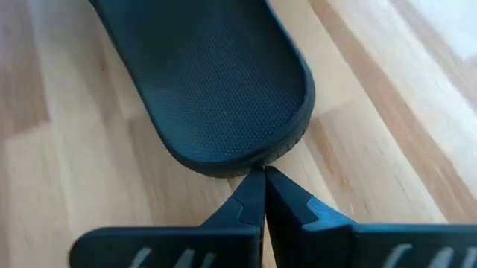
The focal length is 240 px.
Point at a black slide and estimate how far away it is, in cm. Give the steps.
Position in the image: (219, 71)
Edge pixels: (143, 100), (283, 28)
Apparent span = √((283 - 143)² + (100 - 28)²) = 157 px
True span ≈ 8.8 cm
Distance = focal length × true span / apparent span = 240 × 8.8 / 157 = 13.5 cm
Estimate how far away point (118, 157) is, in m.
0.137
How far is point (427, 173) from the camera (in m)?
0.123
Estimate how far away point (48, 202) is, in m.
0.133
